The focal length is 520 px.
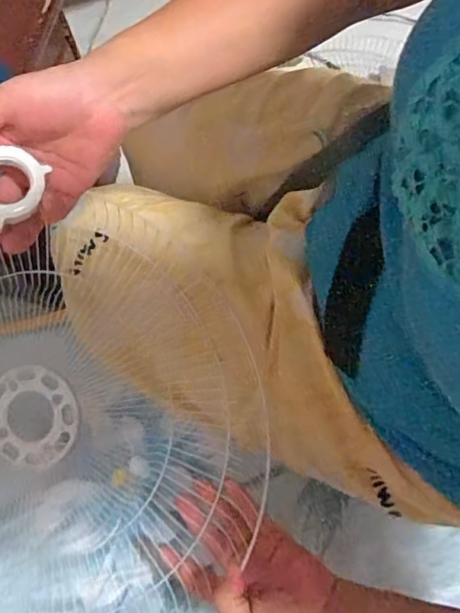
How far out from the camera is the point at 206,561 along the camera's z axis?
461 millimetres

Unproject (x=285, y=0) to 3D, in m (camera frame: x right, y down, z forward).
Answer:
(0.037, -0.202, 0.325)

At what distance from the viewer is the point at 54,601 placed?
0.534 metres

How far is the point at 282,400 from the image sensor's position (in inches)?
17.57

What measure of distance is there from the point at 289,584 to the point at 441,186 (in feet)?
1.051

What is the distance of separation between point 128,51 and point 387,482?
1.282ft

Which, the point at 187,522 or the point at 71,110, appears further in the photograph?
the point at 187,522

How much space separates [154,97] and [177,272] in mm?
164

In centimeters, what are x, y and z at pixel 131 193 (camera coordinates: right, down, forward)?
(-10.1, -11.6, 51.5)

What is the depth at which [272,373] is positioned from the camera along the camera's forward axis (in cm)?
44.4

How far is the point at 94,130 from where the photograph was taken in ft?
1.046

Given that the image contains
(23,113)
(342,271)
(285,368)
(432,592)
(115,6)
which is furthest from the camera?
(115,6)

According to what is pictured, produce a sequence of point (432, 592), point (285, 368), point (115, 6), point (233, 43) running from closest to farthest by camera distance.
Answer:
point (233, 43) < point (285, 368) < point (432, 592) < point (115, 6)

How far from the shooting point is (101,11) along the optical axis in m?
1.126

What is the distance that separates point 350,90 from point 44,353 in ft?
1.416

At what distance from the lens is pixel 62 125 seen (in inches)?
12.13

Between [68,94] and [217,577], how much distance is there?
38.1 centimetres

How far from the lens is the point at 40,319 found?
606 millimetres

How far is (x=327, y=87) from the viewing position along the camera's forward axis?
499 mm

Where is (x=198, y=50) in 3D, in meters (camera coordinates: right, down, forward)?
(-0.020, -0.167, 0.319)

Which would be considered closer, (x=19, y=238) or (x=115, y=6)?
(x=19, y=238)

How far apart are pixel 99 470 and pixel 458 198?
17.91 inches

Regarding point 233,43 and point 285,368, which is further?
point 285,368
